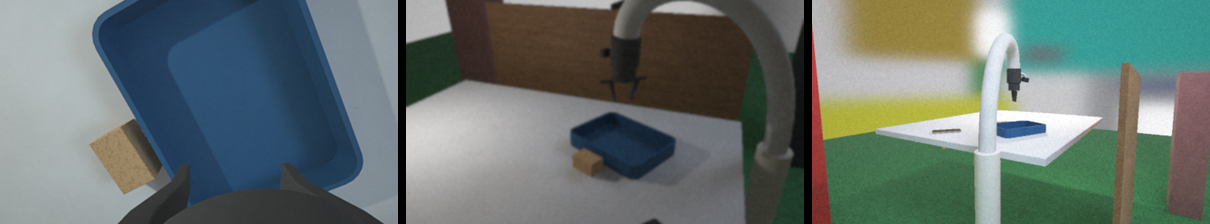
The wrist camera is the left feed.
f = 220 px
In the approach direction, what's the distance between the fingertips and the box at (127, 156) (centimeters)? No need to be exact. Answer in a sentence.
The fingertips would come level with the box at (127, 156) after a forward move of 12 cm.

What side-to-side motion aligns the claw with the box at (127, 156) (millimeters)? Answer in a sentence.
The lateral offset of the box at (127, 156) from the gripper fingertips is 104 mm left.

